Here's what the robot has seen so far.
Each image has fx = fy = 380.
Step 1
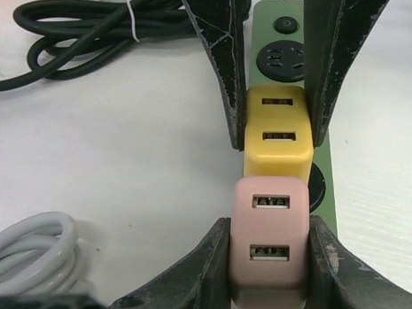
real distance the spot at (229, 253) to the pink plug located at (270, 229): 15 mm
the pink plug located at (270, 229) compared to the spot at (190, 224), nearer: The pink plug located at (270, 229)
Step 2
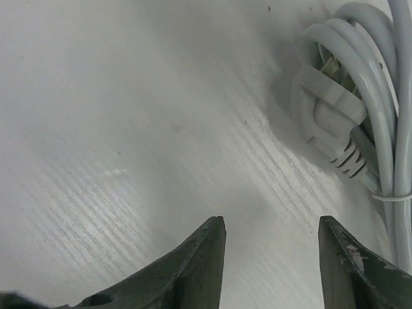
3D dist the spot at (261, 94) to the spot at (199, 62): 32 mm
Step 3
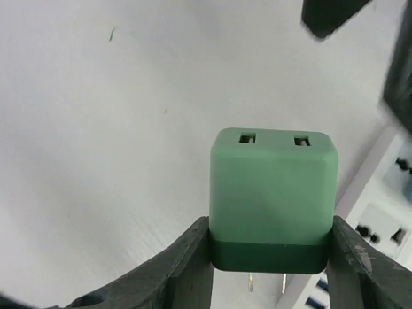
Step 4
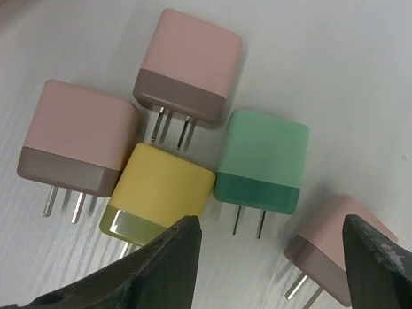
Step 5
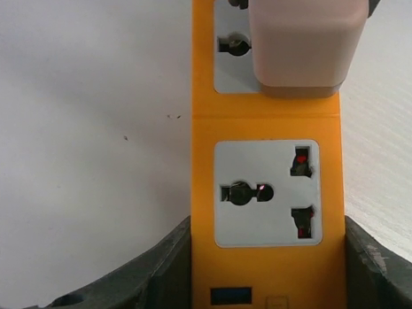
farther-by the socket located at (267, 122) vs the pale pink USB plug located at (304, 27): 40 mm
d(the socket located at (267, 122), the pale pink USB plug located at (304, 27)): 43 mm
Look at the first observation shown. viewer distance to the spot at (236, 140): 153 mm
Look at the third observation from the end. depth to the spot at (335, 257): 110 mm
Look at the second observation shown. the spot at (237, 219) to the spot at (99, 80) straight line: 87 mm
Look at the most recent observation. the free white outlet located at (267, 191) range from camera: 117 mm
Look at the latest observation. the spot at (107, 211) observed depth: 165 mm
